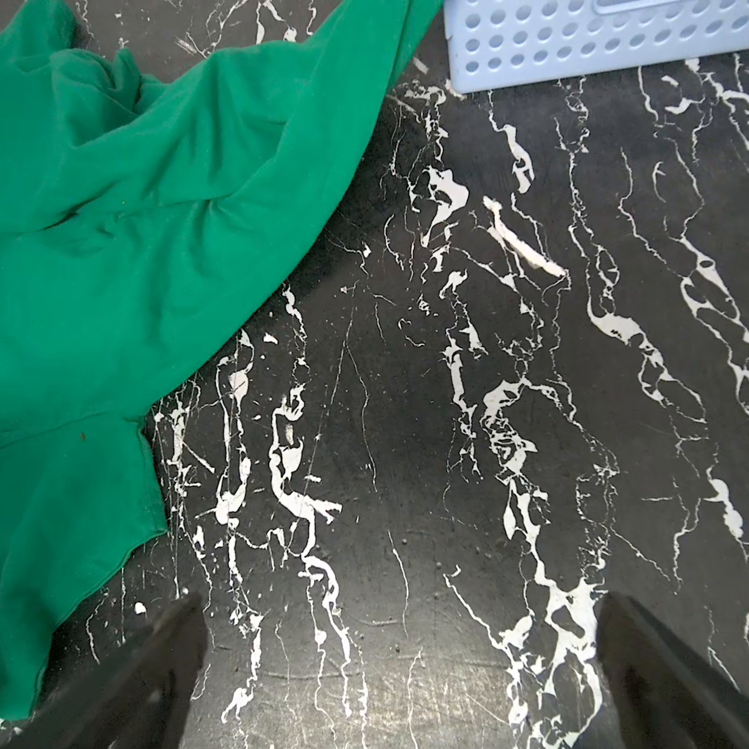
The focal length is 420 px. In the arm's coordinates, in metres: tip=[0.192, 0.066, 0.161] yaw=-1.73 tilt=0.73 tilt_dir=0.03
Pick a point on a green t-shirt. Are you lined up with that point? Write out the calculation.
Green t-shirt: at (47, 258)
Spot straight below the gripper: (449, 544)
Offset right in the image ≈ -0.283 m
Offset up in the image ≈ 0.177 m
Image right, in the arm's axes = (cos(yaw), sin(yaw)) = (cos(-1.73), sin(-1.73)) = (-0.159, -0.987)
Image up, in the arm's axes = (-sin(yaw), cos(yaw)) = (0.987, -0.159)
Move = offset right × image right + offset up × image up = -0.283 × (-0.159, -0.987) + 0.177 × (0.987, -0.159) = (0.220, 0.251) m
Goal = tip + move = (0.192, 0.066) + (0.220, 0.251) = (0.412, 0.317) m
Distance to move = √(0.220² + 0.251²) = 0.334 m
Lined up (within 0.02 m)? 0.334 ≥ 0.02, so no
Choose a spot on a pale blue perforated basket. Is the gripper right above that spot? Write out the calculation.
Pale blue perforated basket: at (632, 39)
Spot straight below the gripper: (449, 544)
Offset right in the image ≈ 0.124 m
Offset up in the image ≈ 0.288 m
Image right, in the arm's axes = (cos(yaw), sin(yaw)) = (cos(-1.73), sin(-1.73)) = (-0.159, -0.987)
Image up, in the arm's axes = (-sin(yaw), cos(yaw)) = (0.987, -0.159)
Move = offset right × image right + offset up × image up = 0.124 × (-0.159, -0.987) + 0.288 × (0.987, -0.159) = (0.265, -0.168) m
Goal = tip + move = (0.192, 0.066) + (0.265, -0.168) = (0.457, -0.102) m
Distance to move = √(0.265² + (-0.168)²) = 0.314 m
Lined up (within 0.02 m)? 0.314 ≥ 0.02, so no
